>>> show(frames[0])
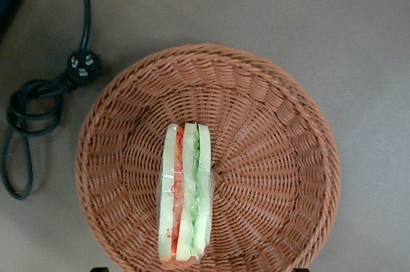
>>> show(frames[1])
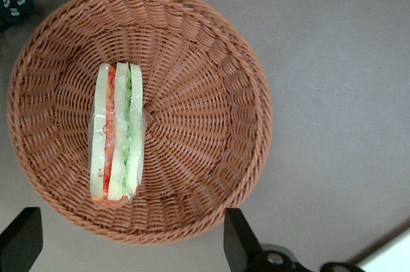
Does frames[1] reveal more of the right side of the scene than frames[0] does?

yes

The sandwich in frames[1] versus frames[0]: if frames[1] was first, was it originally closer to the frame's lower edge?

no

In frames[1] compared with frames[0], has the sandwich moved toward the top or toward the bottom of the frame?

toward the top

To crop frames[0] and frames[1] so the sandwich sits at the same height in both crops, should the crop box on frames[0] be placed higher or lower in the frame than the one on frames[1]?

lower

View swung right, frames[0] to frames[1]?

yes

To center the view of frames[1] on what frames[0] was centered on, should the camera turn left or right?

left

